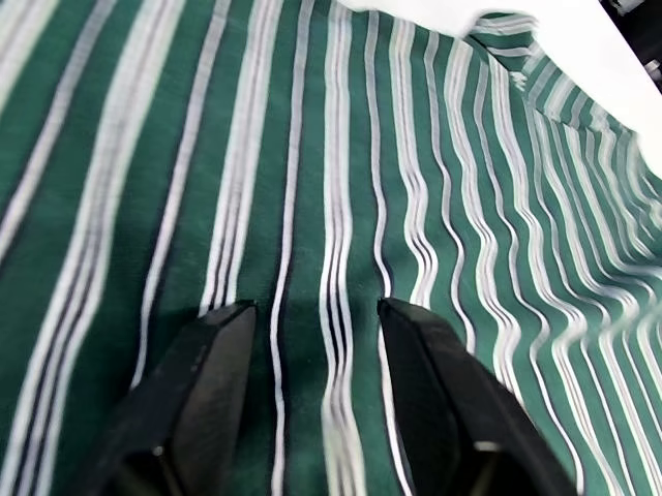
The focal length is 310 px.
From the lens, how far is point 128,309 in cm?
8.7

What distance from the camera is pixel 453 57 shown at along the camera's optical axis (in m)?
0.199

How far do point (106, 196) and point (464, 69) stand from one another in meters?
0.218

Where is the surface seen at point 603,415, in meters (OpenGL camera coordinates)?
(0.143, -0.076, -0.163)

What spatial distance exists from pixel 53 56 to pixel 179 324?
92 mm

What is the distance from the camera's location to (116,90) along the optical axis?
101 mm

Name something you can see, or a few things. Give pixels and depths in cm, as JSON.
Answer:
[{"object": "striped cloth", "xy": [340, 134], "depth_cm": 14.2}]

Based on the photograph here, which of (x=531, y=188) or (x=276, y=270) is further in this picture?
(x=531, y=188)

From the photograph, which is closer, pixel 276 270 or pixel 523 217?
pixel 276 270

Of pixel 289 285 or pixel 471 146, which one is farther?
pixel 471 146

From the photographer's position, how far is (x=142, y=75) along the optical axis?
0.106 meters

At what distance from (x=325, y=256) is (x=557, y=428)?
14.0 centimetres

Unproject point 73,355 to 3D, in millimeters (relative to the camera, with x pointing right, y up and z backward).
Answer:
(-65, -22, -80)

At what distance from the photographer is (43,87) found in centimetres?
9.2

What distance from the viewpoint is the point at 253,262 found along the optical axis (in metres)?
0.106

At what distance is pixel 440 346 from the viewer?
69 mm

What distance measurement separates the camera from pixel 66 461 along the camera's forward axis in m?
0.076

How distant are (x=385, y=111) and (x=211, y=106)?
8.7 cm
